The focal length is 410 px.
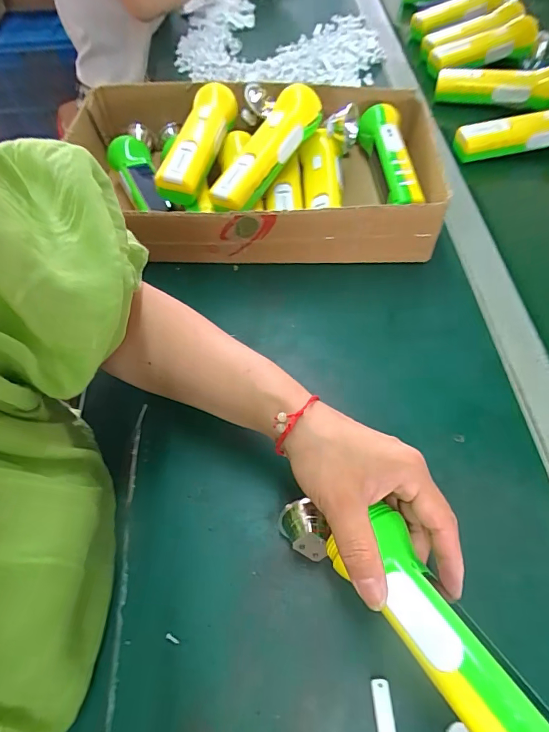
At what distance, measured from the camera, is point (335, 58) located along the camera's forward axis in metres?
0.707

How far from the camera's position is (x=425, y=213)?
0.398 metres

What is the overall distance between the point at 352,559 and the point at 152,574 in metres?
0.169

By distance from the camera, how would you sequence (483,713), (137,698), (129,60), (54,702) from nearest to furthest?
(483,713) < (54,702) < (137,698) < (129,60)

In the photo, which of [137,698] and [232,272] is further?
[232,272]

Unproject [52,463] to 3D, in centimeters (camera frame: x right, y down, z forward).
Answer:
(-13.1, 5.8, 23.9)

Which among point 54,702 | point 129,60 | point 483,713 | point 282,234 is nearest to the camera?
point 483,713

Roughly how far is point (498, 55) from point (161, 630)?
94.1 centimetres

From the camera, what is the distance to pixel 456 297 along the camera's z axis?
1.377 feet

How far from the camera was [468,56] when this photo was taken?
69.1cm

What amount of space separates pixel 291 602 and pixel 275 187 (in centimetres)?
40.9

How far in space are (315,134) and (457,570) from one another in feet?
1.566

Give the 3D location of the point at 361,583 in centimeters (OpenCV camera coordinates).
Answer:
(4.8, 11.9, 22.1)

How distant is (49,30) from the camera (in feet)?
4.865

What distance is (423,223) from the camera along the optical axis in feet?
1.337

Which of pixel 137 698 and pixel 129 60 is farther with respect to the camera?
pixel 129 60

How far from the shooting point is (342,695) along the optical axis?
26.2 centimetres

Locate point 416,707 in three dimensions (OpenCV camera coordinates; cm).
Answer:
(9.0, 21.7, 25.5)

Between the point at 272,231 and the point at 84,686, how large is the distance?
15.73 inches

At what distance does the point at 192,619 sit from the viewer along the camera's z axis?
28.9 cm

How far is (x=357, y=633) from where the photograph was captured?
279mm

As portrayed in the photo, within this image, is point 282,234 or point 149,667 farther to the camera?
point 282,234

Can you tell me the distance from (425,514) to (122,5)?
3.340ft
